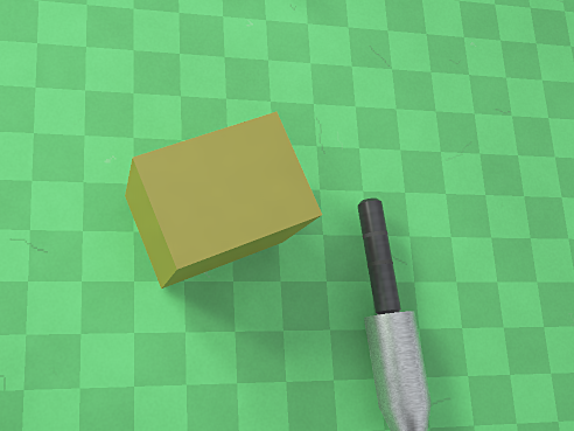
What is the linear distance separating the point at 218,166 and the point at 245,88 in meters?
0.05

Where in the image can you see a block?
(218, 197)

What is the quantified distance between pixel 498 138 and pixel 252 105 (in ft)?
0.25

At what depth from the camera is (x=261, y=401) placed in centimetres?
14.5

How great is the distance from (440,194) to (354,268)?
1.38 inches

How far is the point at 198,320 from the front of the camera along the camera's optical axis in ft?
0.48

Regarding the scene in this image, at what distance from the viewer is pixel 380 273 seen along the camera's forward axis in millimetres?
154

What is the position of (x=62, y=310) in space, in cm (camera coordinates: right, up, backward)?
(-5.3, -2.2, -13.6)

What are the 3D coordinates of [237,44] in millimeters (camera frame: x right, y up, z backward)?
(-14, 48, -169)

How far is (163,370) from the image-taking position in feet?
0.46

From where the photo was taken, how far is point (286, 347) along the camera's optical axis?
0.15m

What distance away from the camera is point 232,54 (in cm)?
16.8

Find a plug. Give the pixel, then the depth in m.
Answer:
(392, 335), 0.148 m

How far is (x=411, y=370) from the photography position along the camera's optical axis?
0.480 feet

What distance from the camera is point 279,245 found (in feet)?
0.52
